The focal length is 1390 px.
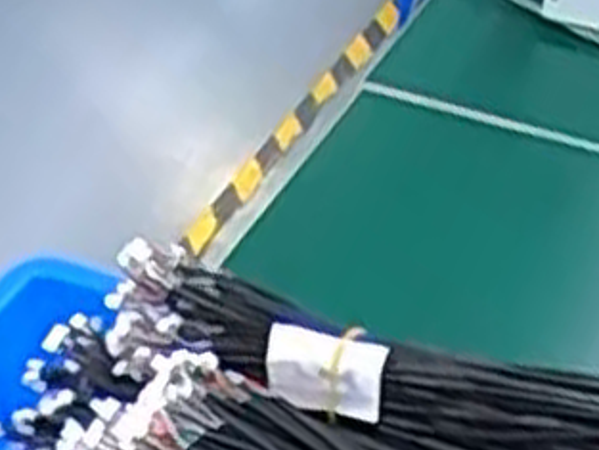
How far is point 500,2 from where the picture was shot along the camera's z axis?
106.3cm

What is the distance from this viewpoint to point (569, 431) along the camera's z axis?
546mm

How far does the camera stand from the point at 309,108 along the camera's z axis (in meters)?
2.50

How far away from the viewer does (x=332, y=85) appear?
8.223 ft

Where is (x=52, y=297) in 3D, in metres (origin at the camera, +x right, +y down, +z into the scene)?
(-0.116, 0.035, 0.678)

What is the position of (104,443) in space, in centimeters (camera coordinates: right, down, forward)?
(-8.0, 9.0, 58.0)

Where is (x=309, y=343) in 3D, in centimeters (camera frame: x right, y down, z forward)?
(0.4, 5.0, 59.2)

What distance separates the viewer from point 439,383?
566 millimetres

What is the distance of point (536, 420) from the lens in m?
0.55

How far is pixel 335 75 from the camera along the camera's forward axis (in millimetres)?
2511

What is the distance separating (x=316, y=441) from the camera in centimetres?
57.2

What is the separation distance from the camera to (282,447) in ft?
1.87

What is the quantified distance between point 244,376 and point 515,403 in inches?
4.72
